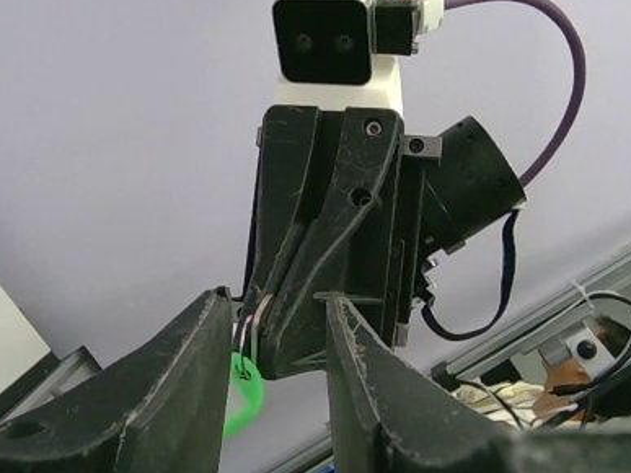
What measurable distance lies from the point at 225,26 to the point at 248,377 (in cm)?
64.3

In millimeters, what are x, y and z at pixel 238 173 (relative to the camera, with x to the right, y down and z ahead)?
(-95, -78, 792)

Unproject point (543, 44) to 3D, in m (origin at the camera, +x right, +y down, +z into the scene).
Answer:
(0.261, -0.219, 0.736)

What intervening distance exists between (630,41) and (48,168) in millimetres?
711

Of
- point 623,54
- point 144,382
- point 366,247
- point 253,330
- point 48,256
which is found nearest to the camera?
point 144,382

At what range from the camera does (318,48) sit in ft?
0.887

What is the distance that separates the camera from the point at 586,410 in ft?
2.110

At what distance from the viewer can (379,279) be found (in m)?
0.251

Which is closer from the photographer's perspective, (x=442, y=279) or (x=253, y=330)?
(x=253, y=330)

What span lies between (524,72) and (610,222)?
211mm

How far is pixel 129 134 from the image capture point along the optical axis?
784 millimetres

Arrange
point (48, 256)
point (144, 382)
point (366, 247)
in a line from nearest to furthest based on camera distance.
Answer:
point (144, 382) → point (366, 247) → point (48, 256)

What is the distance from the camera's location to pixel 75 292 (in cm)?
84.1

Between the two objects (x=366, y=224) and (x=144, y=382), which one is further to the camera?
(x=366, y=224)

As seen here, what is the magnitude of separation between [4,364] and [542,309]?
642 mm

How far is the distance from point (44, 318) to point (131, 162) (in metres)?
0.241

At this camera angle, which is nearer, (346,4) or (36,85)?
(346,4)

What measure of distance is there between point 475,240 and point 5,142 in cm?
59.7

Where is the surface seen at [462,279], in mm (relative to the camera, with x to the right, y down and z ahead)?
(181, 53, 799)

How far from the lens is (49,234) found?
82.0 cm

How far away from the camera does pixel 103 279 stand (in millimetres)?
836

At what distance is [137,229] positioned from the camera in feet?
2.678

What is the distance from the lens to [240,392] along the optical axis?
0.177 m
